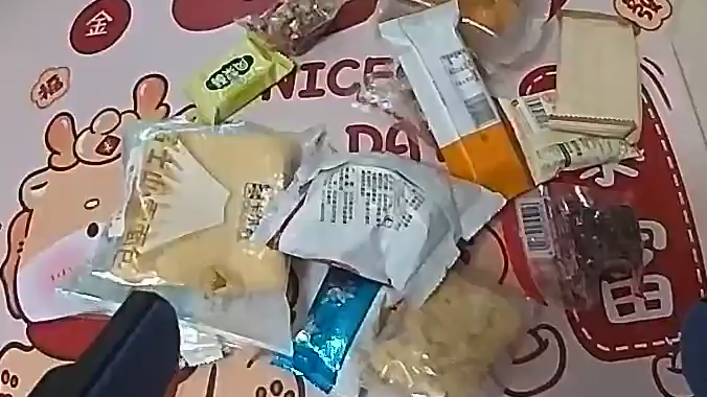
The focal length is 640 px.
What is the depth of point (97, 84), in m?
0.436
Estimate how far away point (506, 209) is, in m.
0.378
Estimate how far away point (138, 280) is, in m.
0.303
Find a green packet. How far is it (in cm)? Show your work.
Pixel: (249, 68)
Endpoints: (197, 112), (272, 48)
Size in pixels = sqrt((272 - 197)^2 + (112 - 48)^2) = 99 px
Physical size: about 6.8 cm
Depth = focal length * physical size / size in pixels = 640 * 6.8 / 99 = 44.0 cm
